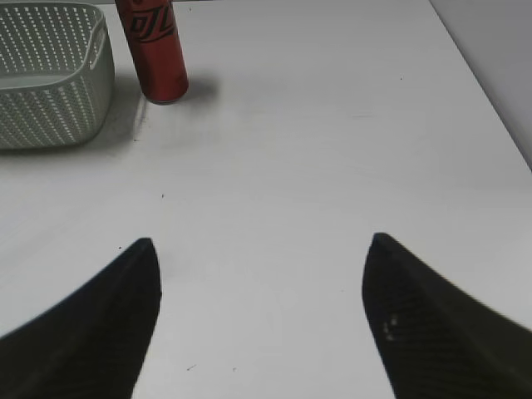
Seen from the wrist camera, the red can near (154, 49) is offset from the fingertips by 12 centimeters left.
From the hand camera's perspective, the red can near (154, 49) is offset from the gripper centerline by 2 centimeters up.
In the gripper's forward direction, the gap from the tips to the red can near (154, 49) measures 39 centimeters.
